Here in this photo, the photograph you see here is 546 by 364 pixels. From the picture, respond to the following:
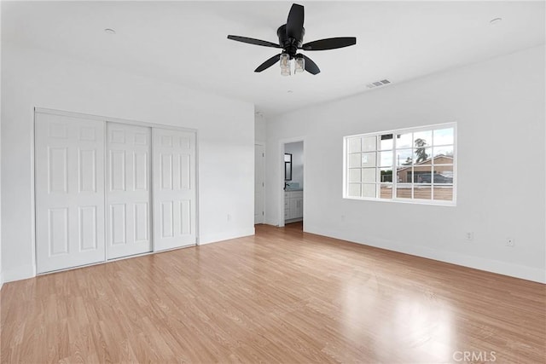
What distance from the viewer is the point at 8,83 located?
120 inches

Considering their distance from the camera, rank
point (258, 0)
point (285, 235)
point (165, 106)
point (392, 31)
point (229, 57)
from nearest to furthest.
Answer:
point (258, 0) → point (392, 31) → point (229, 57) → point (165, 106) → point (285, 235)

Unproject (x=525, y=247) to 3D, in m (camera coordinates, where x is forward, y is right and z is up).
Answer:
(3.17, 3.10, -0.81)

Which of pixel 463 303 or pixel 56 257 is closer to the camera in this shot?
pixel 463 303

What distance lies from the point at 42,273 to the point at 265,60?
3.96m

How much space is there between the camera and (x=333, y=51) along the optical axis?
3146mm

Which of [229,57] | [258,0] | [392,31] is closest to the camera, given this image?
[258,0]

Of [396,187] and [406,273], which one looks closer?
[406,273]

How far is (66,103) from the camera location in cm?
340

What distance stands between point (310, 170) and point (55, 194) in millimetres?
4402

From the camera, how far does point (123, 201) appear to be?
3908 millimetres

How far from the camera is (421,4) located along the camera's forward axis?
7.57ft

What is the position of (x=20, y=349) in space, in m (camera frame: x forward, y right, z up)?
(1.87, -1.83, -1.22)

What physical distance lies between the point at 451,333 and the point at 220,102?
4705mm

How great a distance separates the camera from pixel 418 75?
391 cm

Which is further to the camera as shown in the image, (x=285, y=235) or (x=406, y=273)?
(x=285, y=235)

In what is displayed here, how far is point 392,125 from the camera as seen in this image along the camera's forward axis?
4.42 metres

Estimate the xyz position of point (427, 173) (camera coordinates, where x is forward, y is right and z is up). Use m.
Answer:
(4.12, 2.47, 0.14)

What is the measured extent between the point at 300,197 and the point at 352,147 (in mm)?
2582

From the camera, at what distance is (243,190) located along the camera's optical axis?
543 cm

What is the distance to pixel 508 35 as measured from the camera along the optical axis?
9.20 ft

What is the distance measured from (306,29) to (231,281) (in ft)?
9.62

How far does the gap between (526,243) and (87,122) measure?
591 centimetres
